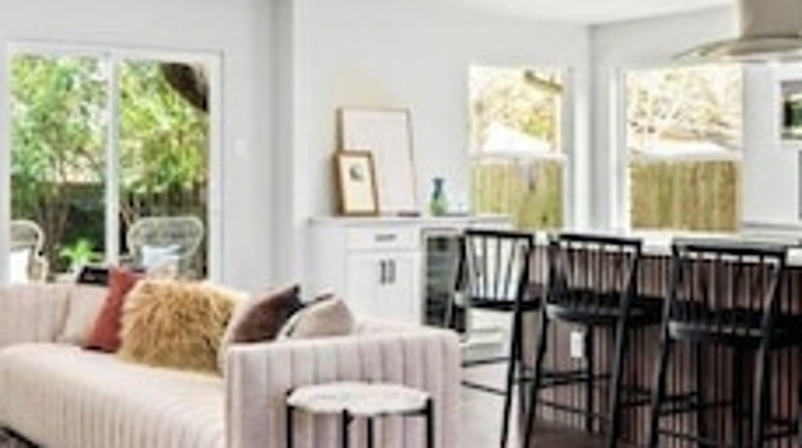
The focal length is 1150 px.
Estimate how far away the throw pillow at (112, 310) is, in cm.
514.1
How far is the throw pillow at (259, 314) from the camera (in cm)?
407.4
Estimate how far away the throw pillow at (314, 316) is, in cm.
385.4
